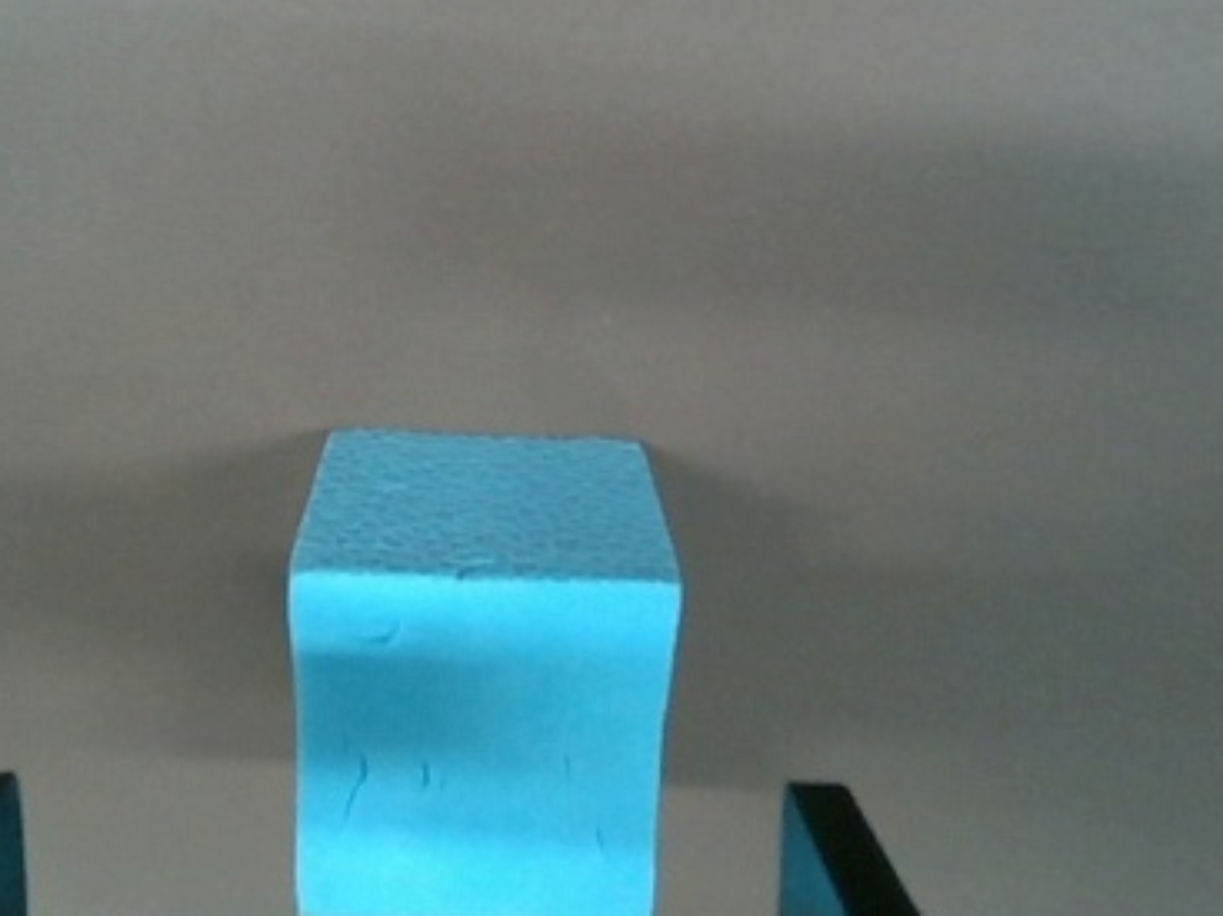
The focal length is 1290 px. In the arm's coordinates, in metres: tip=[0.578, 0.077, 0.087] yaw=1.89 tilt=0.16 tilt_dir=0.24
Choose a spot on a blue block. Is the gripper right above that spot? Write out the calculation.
Blue block: at (484, 584)
Spot straight below the gripper: (426, 686)
Offset right in the image ≈ 0.009 m
Offset up in the image ≈ 0.017 m
Image right, in the arm's axes = (cos(yaw), sin(yaw)) = (cos(1.89), sin(1.89)) = (-0.314, 0.949)
Image up, in the arm's axes = (-sin(yaw), cos(yaw)) = (-0.949, -0.314)
Move = offset right · image right + offset up · image up = 0.009 · (-0.314, 0.949) + 0.017 · (-0.949, -0.314) = (-0.019, 0.003) m
New position = tip + move = (0.578, 0.077) + (-0.019, 0.003) = (0.559, 0.080) m
Distance to move = √((-0.019)² + 0.003²) = 0.019 m
Lined up (within 0.02 m)? 0.019 < 0.02, so yes
